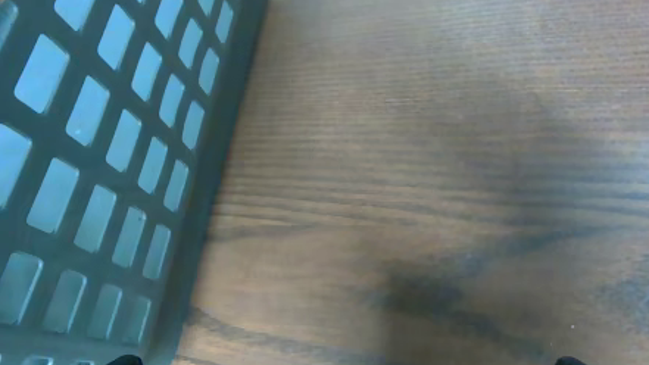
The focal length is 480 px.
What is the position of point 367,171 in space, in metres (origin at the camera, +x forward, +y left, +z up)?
(0.267, -0.024, 0.006)

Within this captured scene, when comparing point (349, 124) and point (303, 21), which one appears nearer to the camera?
point (349, 124)

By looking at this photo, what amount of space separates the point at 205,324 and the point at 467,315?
5.43 inches

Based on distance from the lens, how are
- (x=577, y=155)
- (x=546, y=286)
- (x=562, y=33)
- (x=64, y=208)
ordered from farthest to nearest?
1. (x=562, y=33)
2. (x=577, y=155)
3. (x=546, y=286)
4. (x=64, y=208)

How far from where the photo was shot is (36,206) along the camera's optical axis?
161mm

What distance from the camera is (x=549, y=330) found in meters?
0.203

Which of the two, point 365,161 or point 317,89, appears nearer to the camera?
point 365,161

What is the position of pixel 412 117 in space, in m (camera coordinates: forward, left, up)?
(0.273, -0.050, 0.037)

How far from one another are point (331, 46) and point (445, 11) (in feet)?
0.241

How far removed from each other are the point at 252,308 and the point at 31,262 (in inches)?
4.52

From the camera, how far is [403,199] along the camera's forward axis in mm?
252

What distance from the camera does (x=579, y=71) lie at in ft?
0.829

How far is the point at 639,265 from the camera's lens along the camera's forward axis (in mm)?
203

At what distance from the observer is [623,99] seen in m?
0.238

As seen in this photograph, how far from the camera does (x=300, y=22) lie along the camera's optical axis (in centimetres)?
33.2

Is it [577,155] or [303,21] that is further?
[303,21]

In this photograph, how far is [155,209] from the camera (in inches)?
8.69

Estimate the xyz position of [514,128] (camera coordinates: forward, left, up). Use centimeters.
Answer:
(25.0, -10.0, 2.8)

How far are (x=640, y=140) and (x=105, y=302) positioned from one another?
25.4 cm

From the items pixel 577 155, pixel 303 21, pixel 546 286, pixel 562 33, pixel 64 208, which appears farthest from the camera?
pixel 303 21

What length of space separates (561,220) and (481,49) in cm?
11.2

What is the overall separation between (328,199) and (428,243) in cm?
6.1

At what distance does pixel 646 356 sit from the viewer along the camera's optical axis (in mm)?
188
